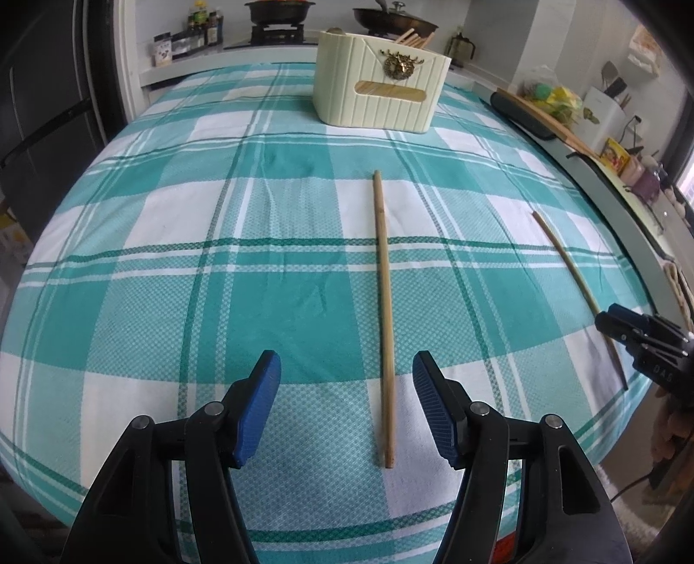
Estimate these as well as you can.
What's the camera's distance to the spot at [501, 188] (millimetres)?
Approx. 275 millimeters
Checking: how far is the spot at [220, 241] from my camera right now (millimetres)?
Approx. 169 millimeters
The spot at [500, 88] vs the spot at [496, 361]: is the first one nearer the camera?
Nope
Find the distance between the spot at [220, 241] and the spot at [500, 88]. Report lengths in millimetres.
Approx. 822 millimeters
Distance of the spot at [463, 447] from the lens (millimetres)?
Approx. 62 millimeters
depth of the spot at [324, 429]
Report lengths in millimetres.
Approx. 115 millimeters
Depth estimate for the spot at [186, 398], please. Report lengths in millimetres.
Approx. 111 millimeters
